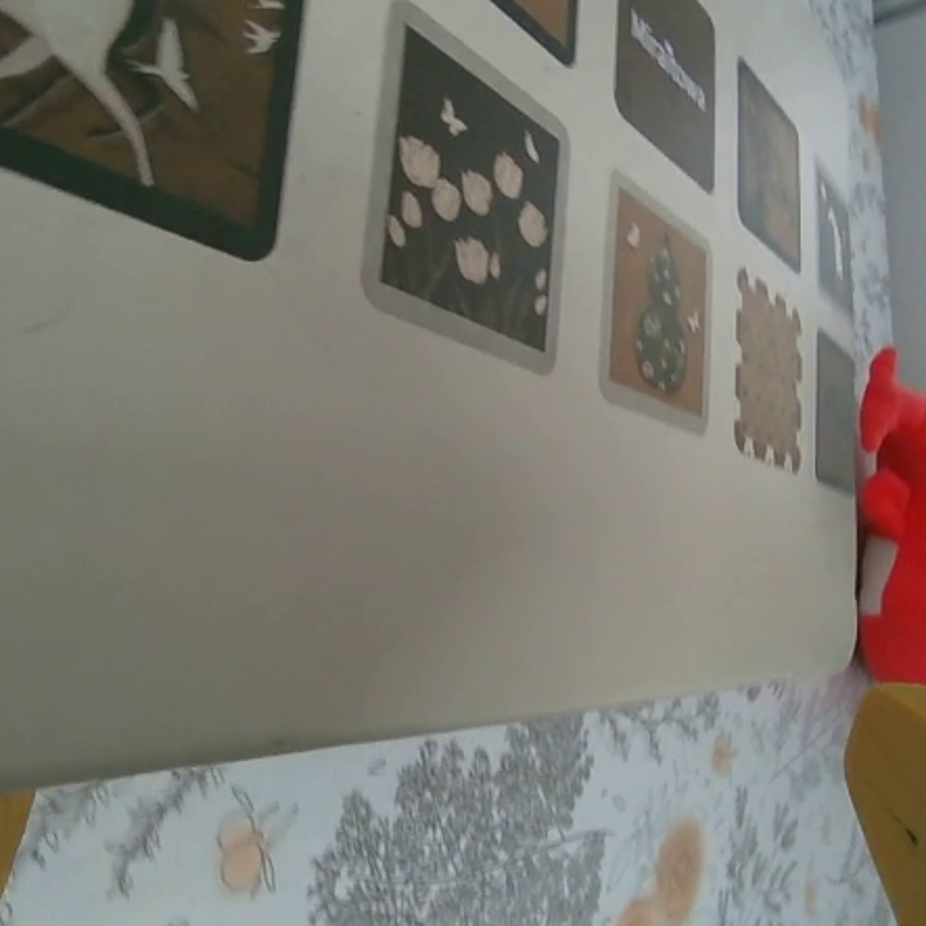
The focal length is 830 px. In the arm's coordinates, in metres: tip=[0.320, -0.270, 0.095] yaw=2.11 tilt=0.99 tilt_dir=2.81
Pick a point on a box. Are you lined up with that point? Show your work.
Box: at (283, 488)
Where the gripper would land if it went straight down: (423, 728)
Error right in the picture ≈ -0.021 m
Error up in the picture ≈ 0.028 m
Picture right, in the arm's axes = (cos(yaw), sin(yaw)) = (cos(2.11), sin(2.11)) = (-0.513, 0.858)
Picture up, in the arm's axes = (-sin(yaw), cos(yaw)) = (-0.858, -0.513)
Move = error right × picture right + error up × picture up = -0.021 × (-0.513, 0.858) + 0.028 × (-0.858, -0.513) = (-0.013, -0.032) m
Target = tip + move = (0.320, -0.270) + (-0.013, -0.032) = (0.307, -0.302) m
Distance to move = √((-0.013)² + (-0.032)²) = 0.035 m
Lined up (within 0.02 m)? 0.035 ≥ 0.02, so no
